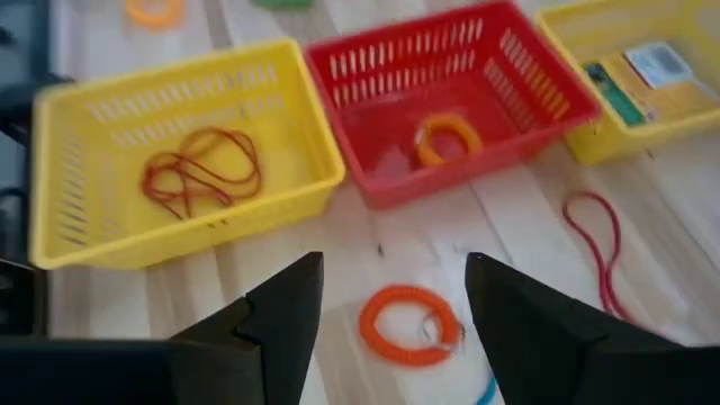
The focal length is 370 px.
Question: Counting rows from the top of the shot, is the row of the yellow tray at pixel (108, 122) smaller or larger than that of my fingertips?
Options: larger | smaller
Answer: smaller

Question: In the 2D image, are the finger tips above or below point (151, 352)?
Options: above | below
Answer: above

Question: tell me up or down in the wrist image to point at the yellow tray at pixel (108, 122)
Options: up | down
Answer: up

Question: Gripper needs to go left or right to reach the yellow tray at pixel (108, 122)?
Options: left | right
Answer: left

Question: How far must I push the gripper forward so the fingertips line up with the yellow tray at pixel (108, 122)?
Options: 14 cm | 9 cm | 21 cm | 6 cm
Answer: 14 cm

